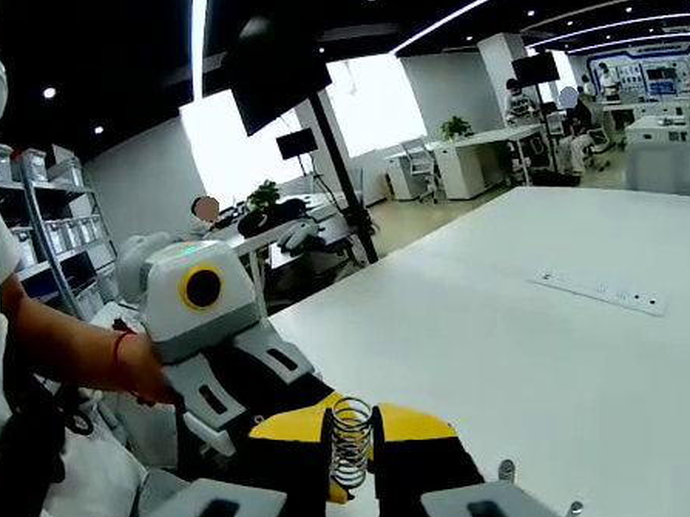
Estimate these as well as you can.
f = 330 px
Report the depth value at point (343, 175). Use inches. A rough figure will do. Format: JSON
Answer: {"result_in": 42}
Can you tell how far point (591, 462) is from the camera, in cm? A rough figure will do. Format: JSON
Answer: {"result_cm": 21}
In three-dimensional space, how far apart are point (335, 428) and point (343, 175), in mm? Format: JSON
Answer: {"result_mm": 1020}
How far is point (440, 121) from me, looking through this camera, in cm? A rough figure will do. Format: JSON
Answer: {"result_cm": 532}
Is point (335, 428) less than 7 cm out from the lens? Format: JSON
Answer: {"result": false}
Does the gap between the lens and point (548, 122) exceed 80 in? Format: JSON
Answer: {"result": true}
